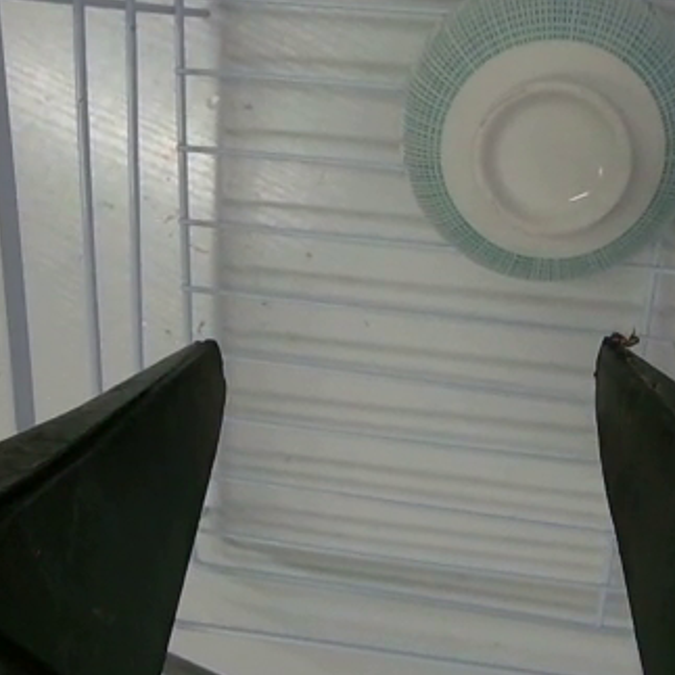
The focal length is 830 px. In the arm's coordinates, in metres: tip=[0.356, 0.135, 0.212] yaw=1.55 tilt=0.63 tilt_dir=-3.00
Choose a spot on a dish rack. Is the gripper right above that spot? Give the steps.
Dish rack: pixel (84, 76)
Spot straight below the gripper: (469, 218)
Gap right in the image ≈ -0.169 m
Gap up in the image ≈ 0.043 m
Image right, in the arm's axes = (cos(yaw), sin(yaw)) = (cos(1.55), sin(1.55)) = (0.021, 1.000)
Image up, in the arm's axes = (-sin(yaw), cos(yaw)) = (-1.000, 0.021)
Move = gap right × image right + gap up × image up = -0.169 × (0.021, 1.000) + 0.043 × (-1.000, 0.021) = (-0.047, -0.168) m
New position = tip + move = (0.356, 0.135) + (-0.047, -0.168) = (0.309, -0.033) m
Distance to move = √((-0.047)² + (-0.168)²) = 0.174 m
Lined up (within 0.02 m)? 0.174 ≥ 0.02, so no
